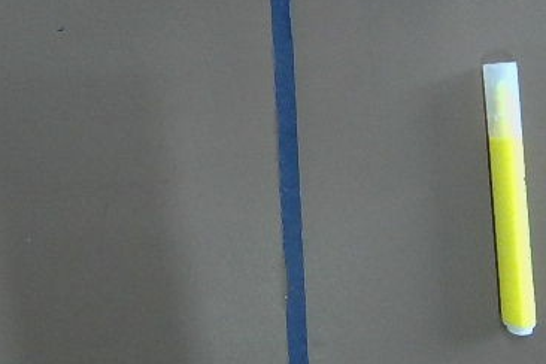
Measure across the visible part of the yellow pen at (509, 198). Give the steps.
Actual size ≈ 13.3 cm
Endpoints: (499, 63), (519, 334)
Size in the image = √((519 − 499)² + (334 − 63)²) = 272 px
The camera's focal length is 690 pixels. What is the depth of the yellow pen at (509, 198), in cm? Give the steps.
Distance from the camera = focal length × actual size ÷ size in the image = 690 × 13.3 ÷ 272 = 33.7 cm
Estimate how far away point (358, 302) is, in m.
0.347
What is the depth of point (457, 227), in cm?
34.3
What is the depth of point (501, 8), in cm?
33.5
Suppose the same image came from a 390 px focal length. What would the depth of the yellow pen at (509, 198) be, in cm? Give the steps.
Distance from the camera = focal length × actual size ÷ size in the image = 390 × 13.3 ÷ 272 = 19.1 cm
